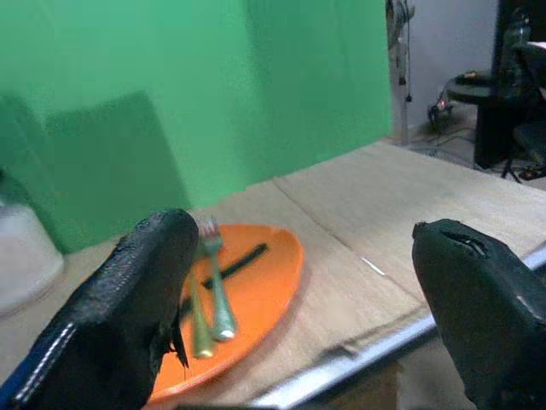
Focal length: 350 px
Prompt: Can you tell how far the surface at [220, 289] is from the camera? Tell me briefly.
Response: The surface at [220, 289] sits about 329mm away.

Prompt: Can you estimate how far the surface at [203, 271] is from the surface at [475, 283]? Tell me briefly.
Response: About 319mm.

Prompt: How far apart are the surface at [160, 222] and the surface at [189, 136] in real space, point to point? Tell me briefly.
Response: Around 433mm.

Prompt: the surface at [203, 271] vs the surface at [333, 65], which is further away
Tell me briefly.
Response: the surface at [333, 65]

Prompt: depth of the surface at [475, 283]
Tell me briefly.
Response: 73mm from the camera.

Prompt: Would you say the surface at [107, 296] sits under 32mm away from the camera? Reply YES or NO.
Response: NO

